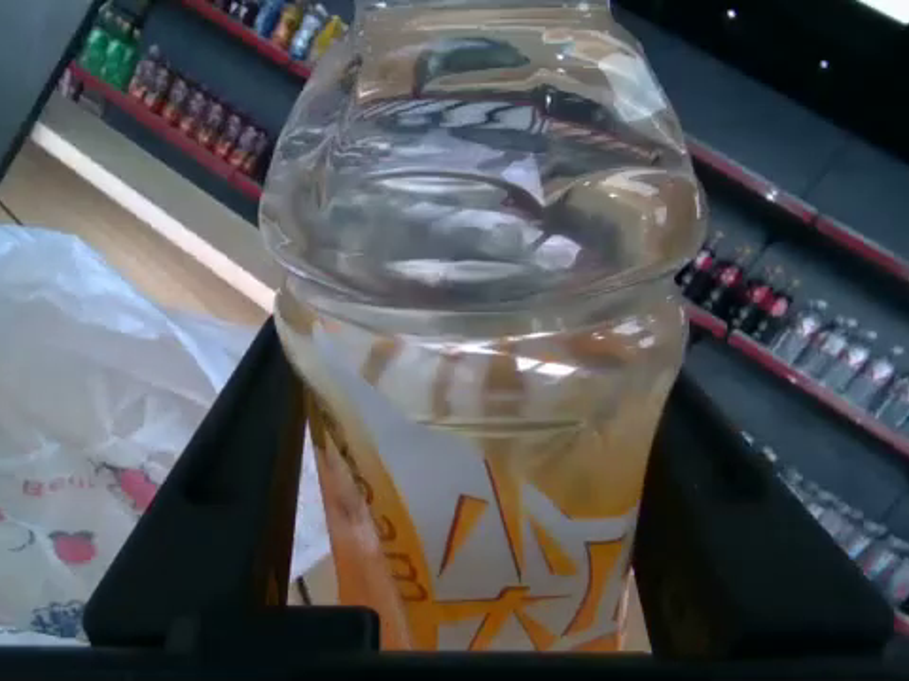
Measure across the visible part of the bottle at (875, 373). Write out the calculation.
True span ≈ 19.8 cm
Endpoints: (855, 402), (895, 347)
Apparent span = √((895 − 855)² + (402 − 347)²) = 68 px
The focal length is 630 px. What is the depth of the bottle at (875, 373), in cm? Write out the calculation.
Depth = focal length × true span ÷ apparent span = 630 × 19.8 ÷ 68 = 183.4 cm
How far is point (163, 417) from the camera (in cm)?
55.4
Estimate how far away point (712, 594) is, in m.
0.071
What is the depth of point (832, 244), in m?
1.766
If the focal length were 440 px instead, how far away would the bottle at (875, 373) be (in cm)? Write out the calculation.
Depth = focal length × true span ÷ apparent span = 440 × 19.8 ÷ 68 = 128.1 cm
